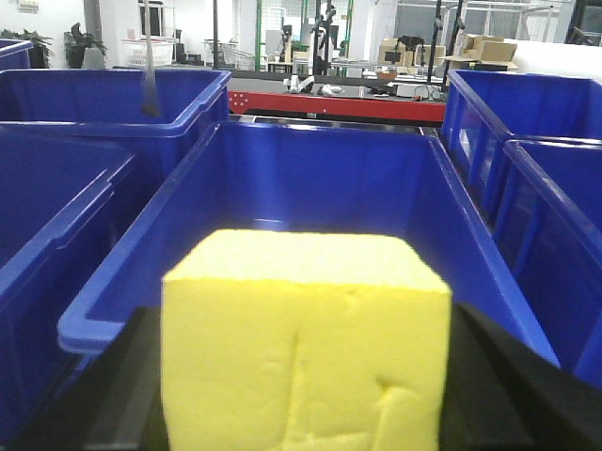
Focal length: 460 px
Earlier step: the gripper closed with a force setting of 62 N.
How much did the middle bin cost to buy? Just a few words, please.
Can't tell from the photo.

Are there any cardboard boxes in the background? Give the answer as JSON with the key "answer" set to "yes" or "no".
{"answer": "yes"}

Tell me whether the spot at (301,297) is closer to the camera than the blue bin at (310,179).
Yep.

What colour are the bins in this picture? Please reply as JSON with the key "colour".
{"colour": "blue"}

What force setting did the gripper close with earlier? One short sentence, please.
The gripper closed with a force setting of 62 N.

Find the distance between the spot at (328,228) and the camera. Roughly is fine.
30 inches.

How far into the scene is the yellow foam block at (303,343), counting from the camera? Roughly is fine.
3 inches.

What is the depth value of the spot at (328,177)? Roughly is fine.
29 inches.

